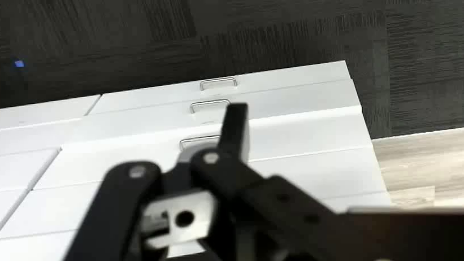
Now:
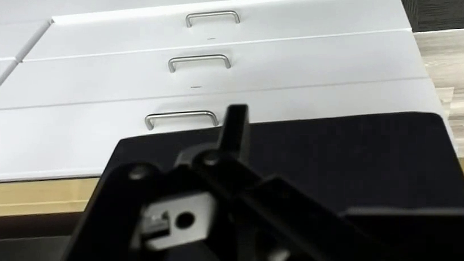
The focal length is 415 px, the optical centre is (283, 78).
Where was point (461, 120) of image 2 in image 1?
hidden
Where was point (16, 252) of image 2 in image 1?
out of view
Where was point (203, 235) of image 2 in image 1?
on the gripper
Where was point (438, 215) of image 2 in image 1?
on the gripper
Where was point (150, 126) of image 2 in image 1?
hidden
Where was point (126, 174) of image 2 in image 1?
on the gripper
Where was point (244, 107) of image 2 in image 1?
on the gripper
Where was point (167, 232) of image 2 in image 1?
on the gripper
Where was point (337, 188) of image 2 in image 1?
out of view
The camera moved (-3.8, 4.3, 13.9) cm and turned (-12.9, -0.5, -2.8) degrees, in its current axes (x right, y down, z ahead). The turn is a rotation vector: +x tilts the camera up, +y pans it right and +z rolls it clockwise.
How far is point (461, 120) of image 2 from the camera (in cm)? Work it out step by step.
Same point in image 1: hidden, so can't triangulate
Estimated depth ≈ 169.1 cm
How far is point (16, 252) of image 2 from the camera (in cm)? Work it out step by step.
Same point in image 1: out of view, so can't triangulate
Estimated depth ≈ 58.3 cm
